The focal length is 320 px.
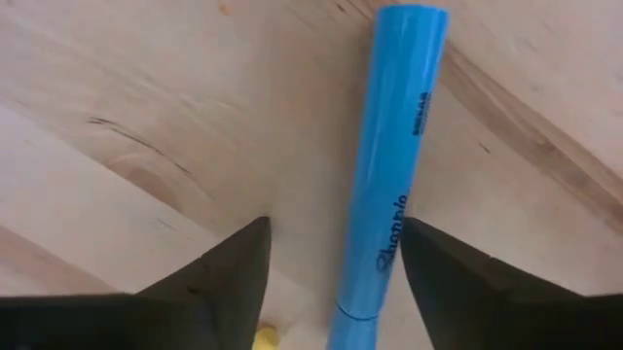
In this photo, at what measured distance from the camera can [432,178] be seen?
0.11 m

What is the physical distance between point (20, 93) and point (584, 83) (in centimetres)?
17.4

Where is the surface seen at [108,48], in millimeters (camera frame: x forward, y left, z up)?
(93, 59, 39)

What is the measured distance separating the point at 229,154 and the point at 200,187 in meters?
0.02

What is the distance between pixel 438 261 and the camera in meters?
0.08

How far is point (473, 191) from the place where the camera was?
10.8 centimetres

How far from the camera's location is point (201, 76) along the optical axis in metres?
0.10

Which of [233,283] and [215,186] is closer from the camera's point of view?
[233,283]

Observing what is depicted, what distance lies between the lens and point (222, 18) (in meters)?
0.09

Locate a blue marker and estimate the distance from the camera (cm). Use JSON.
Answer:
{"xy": [389, 185], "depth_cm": 8.8}

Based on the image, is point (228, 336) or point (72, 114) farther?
point (72, 114)

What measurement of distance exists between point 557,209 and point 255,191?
106 mm

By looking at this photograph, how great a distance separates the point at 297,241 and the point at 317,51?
0.06 meters

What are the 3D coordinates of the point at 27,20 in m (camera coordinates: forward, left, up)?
(0.090, 0.081, 0.045)

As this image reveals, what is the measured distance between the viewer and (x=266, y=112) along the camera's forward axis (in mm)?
99

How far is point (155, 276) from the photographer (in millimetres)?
117

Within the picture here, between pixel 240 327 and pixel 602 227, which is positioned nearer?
pixel 240 327

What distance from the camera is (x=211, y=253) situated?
76 millimetres
